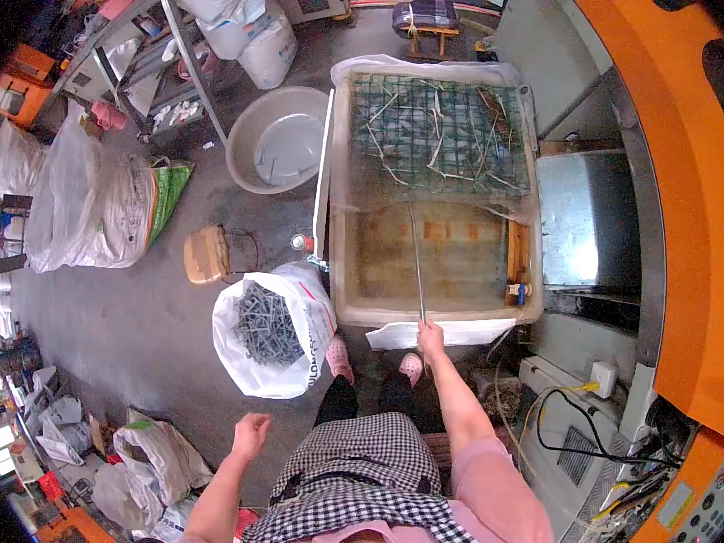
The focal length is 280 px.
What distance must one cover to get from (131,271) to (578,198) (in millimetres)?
2389

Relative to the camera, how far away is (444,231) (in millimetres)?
1107

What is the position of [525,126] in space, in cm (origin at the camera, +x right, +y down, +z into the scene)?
(66.2, -60.7, 88.6)

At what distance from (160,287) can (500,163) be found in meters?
1.83

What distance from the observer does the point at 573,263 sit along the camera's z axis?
0.80 meters

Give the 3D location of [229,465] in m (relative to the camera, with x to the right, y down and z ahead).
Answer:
(-0.241, 0.340, 0.363)

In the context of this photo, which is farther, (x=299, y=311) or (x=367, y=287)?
(x=367, y=287)

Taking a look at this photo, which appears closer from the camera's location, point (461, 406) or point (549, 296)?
point (461, 406)

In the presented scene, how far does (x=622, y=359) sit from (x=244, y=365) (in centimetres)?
109.4

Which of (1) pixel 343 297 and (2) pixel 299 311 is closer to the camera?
(2) pixel 299 311

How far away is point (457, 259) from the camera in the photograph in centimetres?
109.6

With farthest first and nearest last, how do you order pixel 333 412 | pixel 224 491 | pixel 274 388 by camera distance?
pixel 333 412 > pixel 274 388 > pixel 224 491

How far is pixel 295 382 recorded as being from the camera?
2.337ft

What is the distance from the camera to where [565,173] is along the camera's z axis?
80.3 centimetres

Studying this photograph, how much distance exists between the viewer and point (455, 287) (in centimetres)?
110.4

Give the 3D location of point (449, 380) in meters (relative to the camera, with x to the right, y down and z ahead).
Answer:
(0.168, 0.210, 0.489)

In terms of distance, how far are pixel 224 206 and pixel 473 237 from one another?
3.917 ft

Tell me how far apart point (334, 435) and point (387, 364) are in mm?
545

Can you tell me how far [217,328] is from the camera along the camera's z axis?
2.442 feet

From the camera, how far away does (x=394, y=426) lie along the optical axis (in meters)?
0.66

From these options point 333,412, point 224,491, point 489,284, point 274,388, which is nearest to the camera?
point 224,491

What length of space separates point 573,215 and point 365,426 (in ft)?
3.29

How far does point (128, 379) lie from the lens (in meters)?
1.38
